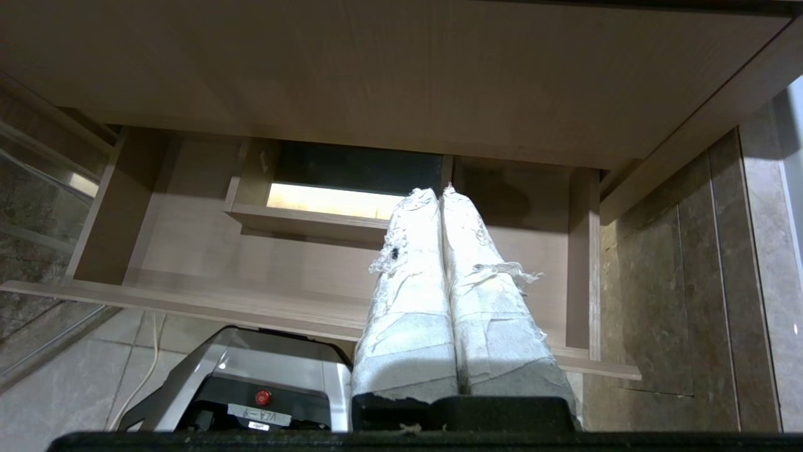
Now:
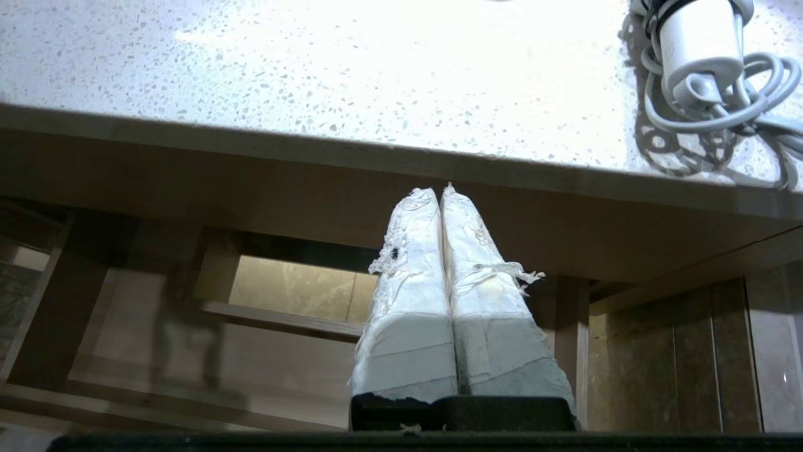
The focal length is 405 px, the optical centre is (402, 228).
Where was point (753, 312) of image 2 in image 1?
[747, 160]
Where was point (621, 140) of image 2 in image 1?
out of view
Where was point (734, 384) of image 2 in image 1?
[732, 226]
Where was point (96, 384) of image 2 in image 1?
[145, 294]
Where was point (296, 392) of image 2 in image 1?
[328, 295]
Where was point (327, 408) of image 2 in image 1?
[352, 306]
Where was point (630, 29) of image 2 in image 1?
out of view
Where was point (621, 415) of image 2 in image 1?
[632, 305]
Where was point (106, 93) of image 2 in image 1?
out of view
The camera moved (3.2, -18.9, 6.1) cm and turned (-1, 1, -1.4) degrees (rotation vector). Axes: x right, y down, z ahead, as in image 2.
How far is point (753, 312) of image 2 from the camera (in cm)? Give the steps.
In image 1: (747, 160)
Lens distortion: small
Corrected for the turn = (747, 160) rotated by (1, -1, 1.4) degrees = (738, 162)
Parallax in y = 162 - 312 = -150 px
Pixels from centre = 162 - 228 = -66 px
Depth = (focal length * move down - pixels from centre * move ahead) / parallax = (405 * (-18.9) - (-66) * 6.1) / (-150) = (-7654.5 - (-402.6)) / (-150) = -7251.9 / (-150) = 48.3 cm
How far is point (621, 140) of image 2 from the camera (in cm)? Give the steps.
In image 1: out of view, so can't triangulate
Depth by eye ≈ 28.6 cm
